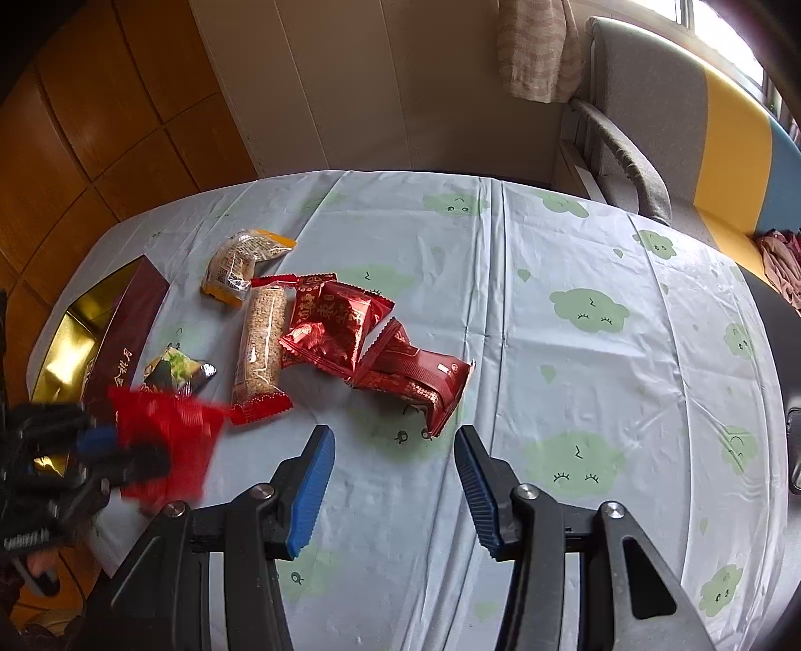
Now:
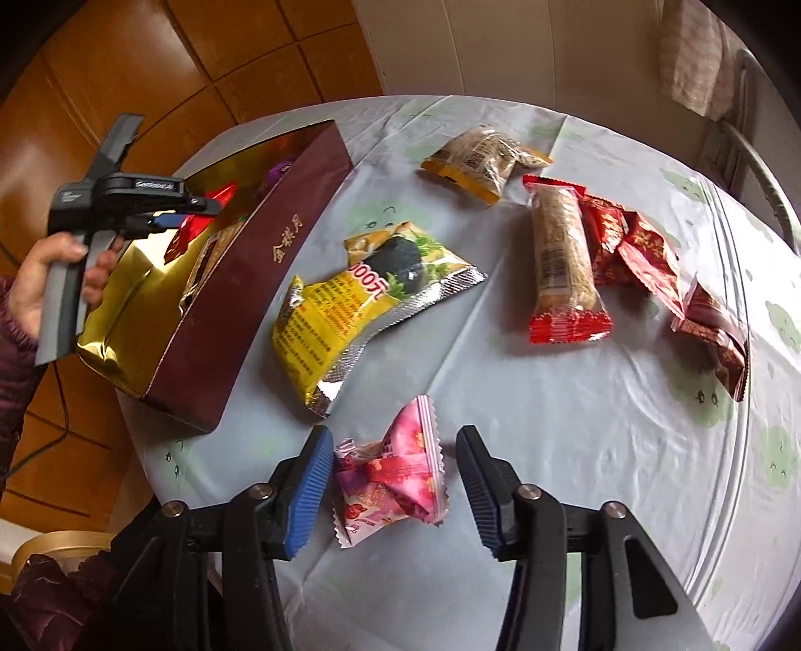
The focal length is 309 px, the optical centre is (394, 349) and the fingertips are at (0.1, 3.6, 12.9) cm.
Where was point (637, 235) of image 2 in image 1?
[321, 308]
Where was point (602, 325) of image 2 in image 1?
[280, 401]
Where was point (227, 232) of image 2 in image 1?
[90, 365]
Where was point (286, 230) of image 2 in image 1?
[120, 362]
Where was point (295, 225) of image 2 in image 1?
[126, 356]
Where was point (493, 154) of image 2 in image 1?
[235, 265]
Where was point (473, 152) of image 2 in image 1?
[221, 269]
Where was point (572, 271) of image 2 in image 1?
[246, 369]
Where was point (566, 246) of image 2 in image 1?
[248, 348]
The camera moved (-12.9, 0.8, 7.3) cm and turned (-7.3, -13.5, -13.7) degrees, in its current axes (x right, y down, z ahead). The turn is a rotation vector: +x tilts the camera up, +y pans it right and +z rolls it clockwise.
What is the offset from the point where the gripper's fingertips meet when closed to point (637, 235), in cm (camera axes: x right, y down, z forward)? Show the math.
Match in image 1: (321, 308)
Lens distortion: too large to triangulate
Depth by eye ≈ 12.6 cm
Right of the camera ≈ 13.9 cm
Down from the camera ≈ -6.5 cm
From the fingertips = (right, down, depth) - fingertips = (13.9, -6.5, 12.6) - (0.1, 3.6, 12.9) = (13.8, -10.1, -0.3) cm
Is that point where the fingertips would close? no
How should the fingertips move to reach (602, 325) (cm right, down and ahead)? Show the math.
Match in image 1: (280, 401)
Lens distortion: too large to triangulate
Depth by eye ≈ 12.2 cm
Right of the camera ≈ 9.9 cm
Down from the camera ≈ -1.2 cm
From the fingertips = (right, down, depth) - fingertips = (9.9, -1.2, 12.2) - (0.1, 3.6, 12.9) = (9.8, -4.8, -0.7) cm
Is that point where the fingertips would close? no
